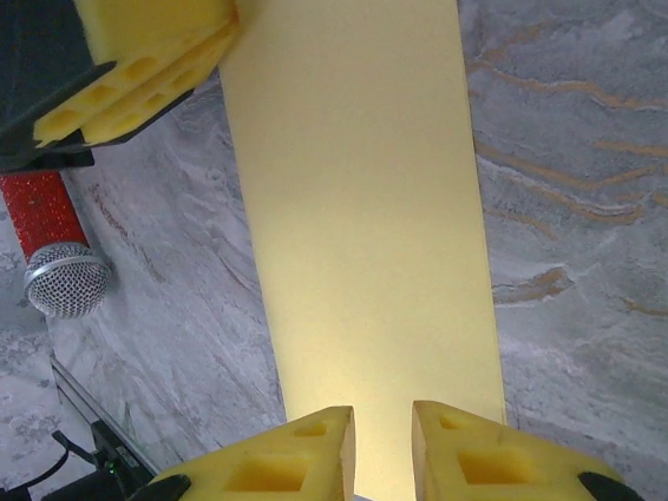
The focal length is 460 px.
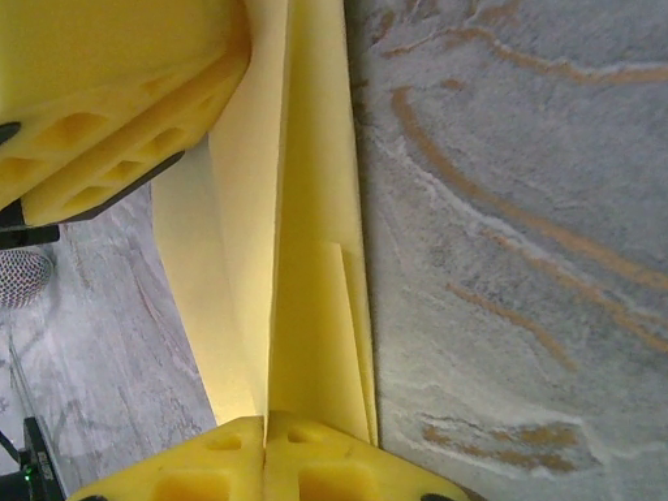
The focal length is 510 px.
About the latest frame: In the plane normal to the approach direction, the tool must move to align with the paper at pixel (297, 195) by 1 centimeter right and 4 centimeters up.
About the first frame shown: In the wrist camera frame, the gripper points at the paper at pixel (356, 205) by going up.
